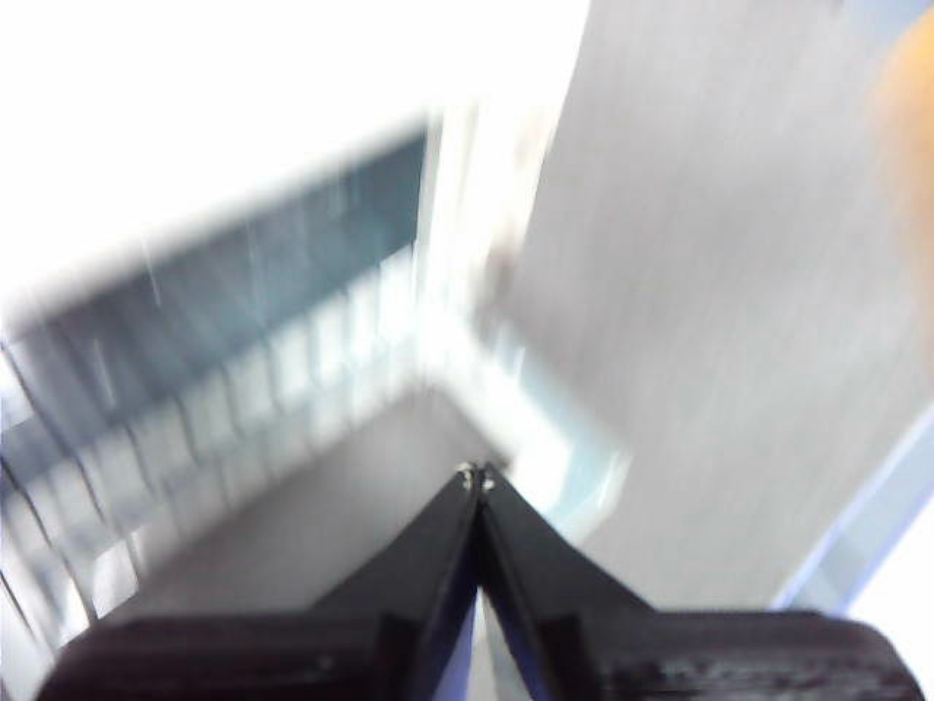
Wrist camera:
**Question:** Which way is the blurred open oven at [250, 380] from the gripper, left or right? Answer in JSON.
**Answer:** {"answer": "left"}

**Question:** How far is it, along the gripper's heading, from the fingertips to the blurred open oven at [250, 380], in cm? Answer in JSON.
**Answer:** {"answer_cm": 21.2}

